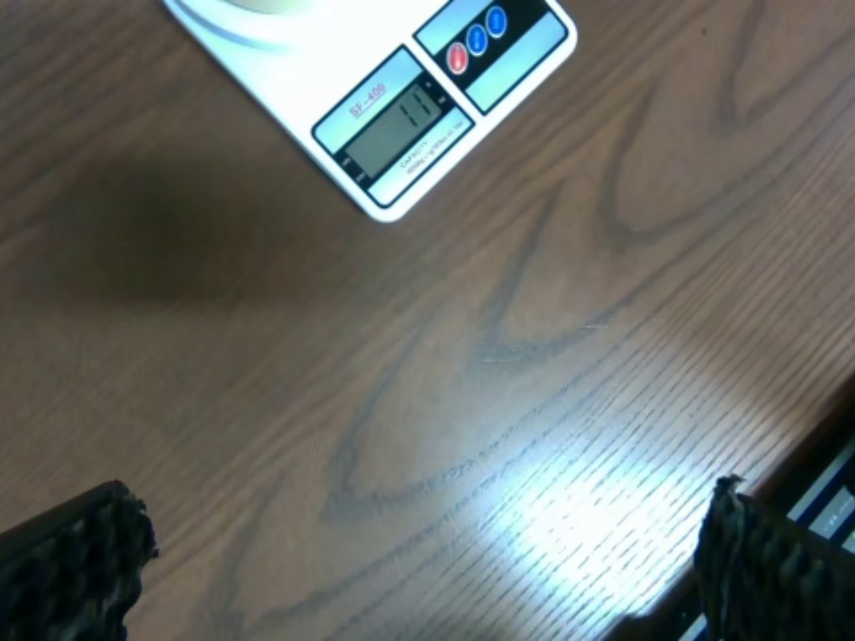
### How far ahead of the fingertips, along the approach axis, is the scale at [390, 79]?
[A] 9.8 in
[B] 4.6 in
[A] 9.8 in

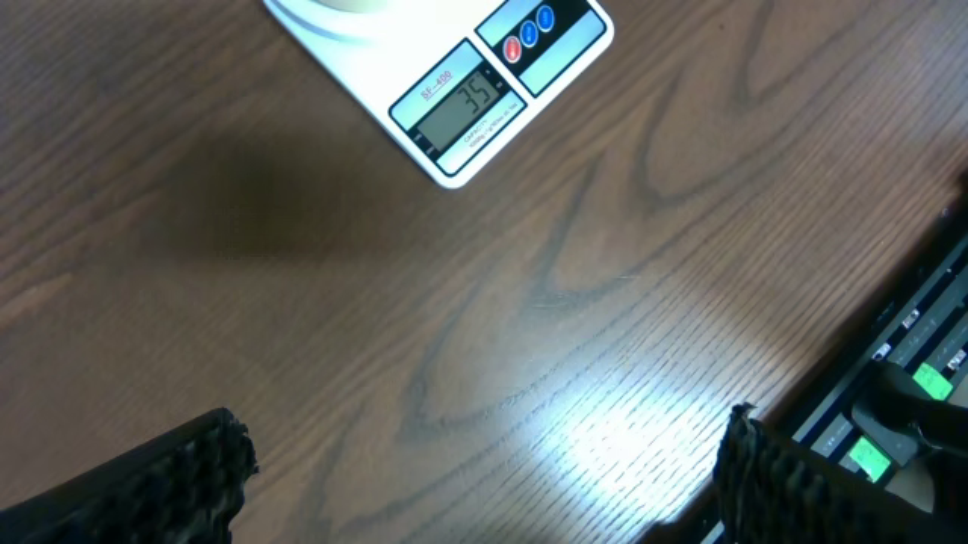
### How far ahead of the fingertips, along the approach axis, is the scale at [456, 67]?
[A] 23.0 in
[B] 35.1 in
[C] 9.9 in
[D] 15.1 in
[C] 9.9 in

